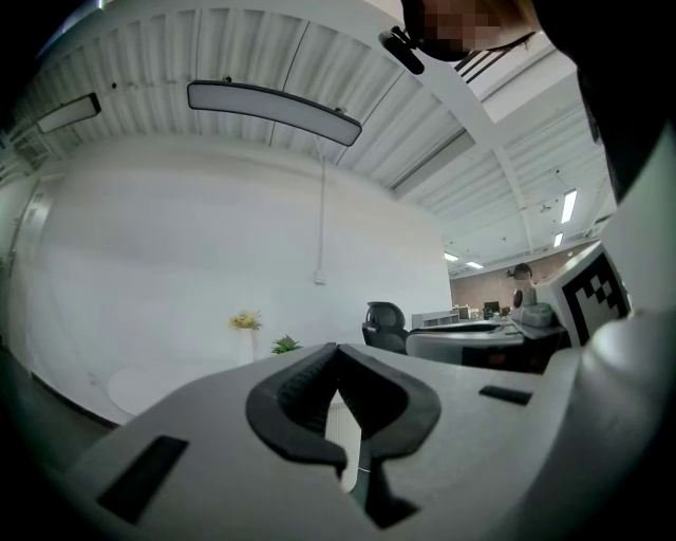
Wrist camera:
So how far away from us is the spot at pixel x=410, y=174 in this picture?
Depth: 1.64 m.
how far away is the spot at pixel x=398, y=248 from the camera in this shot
1.61 m, roughly.
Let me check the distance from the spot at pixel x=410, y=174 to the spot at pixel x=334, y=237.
Roughly 1.29 m.
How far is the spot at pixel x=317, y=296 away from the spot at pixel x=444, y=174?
It's about 1.91 m.
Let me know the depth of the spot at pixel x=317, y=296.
1.11 m or so.
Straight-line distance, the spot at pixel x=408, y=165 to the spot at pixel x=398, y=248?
0.96 m
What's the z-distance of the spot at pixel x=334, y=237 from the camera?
Close to 1.28 m.
